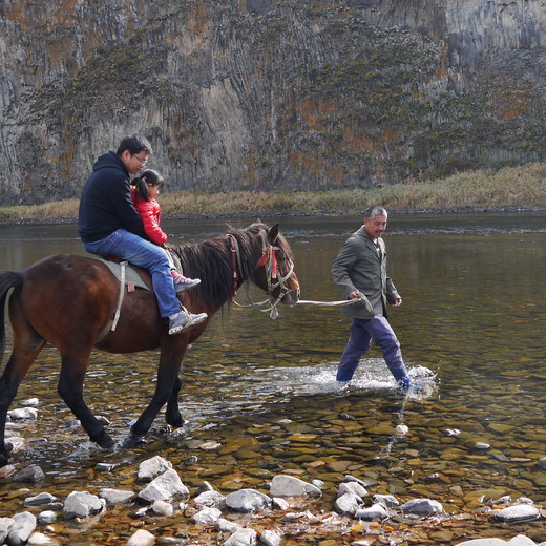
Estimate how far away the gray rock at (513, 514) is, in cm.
513.3
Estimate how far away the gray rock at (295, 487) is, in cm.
568.4
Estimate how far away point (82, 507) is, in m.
5.457
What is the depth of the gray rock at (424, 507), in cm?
527.0
